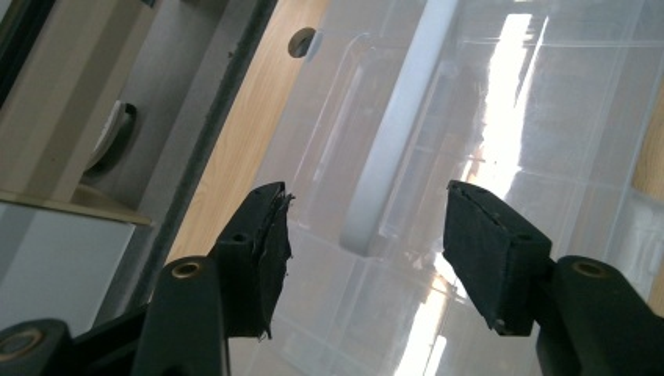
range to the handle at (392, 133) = 0.13 m
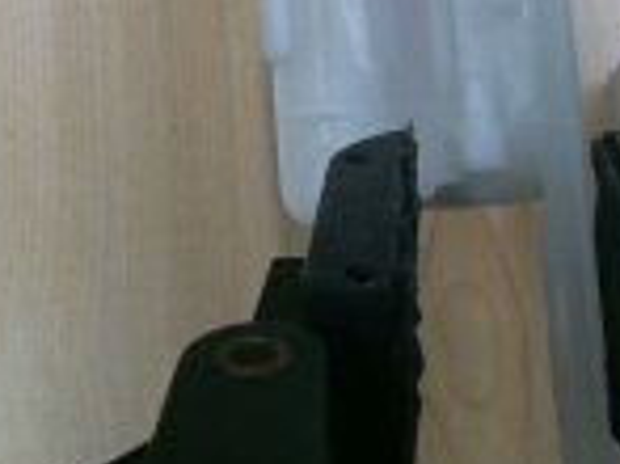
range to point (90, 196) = 0.19 m
